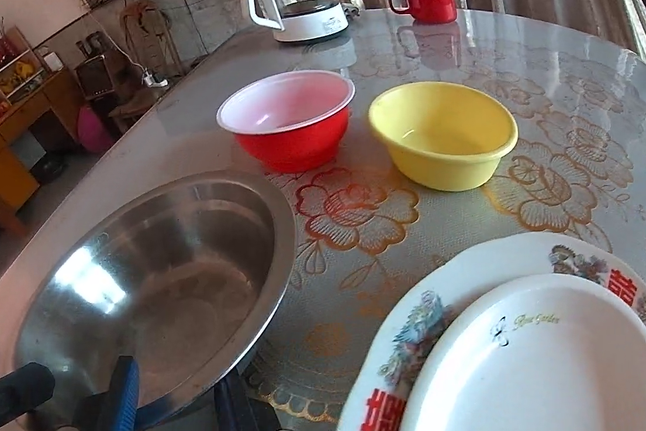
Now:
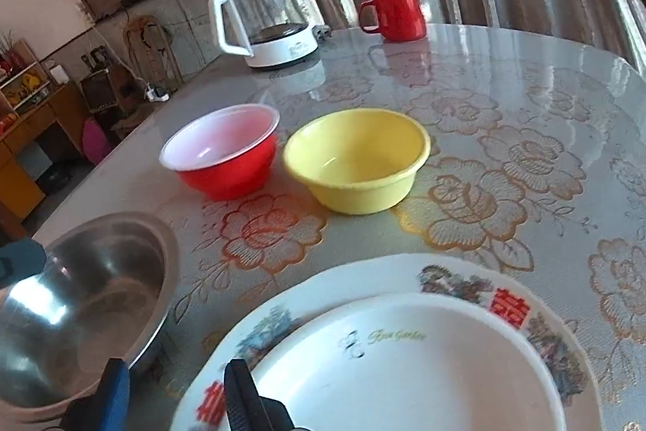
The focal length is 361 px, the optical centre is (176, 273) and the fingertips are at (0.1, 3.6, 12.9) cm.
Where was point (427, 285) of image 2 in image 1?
[557, 265]
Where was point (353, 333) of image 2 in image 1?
[502, 319]
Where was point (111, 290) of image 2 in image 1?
[179, 275]
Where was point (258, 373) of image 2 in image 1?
[430, 370]
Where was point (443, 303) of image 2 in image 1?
[575, 284]
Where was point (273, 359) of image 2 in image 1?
[441, 353]
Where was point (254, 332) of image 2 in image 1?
[408, 323]
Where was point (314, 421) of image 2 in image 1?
[476, 416]
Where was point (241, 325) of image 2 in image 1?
[392, 316]
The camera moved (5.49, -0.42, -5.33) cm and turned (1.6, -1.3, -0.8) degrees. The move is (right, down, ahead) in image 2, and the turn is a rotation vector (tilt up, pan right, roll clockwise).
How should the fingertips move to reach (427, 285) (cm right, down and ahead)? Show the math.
Match in image 1: (557, 265)
Lens distortion: too large to triangulate
Depth ≈ 14.1 cm
Right of the camera ≈ 11.9 cm
Down from the camera ≈ 0.6 cm
Offset = (right, down, depth) - fingertips = (11.9, 0.6, 14.1) - (0.1, 3.6, 12.9) = (11.8, -3.0, 1.2) cm
Is that point where the fingertips would close? no
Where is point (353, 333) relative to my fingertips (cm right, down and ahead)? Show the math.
Match in image 1: (502, 319)
Lens distortion: too large to triangulate
Depth ≈ 15.1 cm
Right of the camera ≈ 8.2 cm
Down from the camera ≈ 2.8 cm
Offset = (right, down, depth) - fingertips = (8.2, 2.8, 15.1) - (0.1, 3.6, 12.9) = (8.1, -0.8, 2.2) cm
Is that point where the fingertips would close? no
